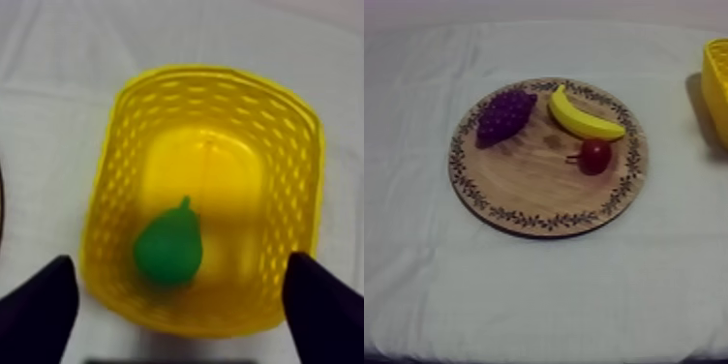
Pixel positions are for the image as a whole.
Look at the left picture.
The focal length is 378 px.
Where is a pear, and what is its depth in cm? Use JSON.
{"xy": [169, 247], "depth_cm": 31.8}
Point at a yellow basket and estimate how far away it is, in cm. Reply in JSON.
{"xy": [107, 194], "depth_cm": 30.4}
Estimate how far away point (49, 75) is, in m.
0.402
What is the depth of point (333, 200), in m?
0.392
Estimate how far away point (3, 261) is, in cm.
34.9
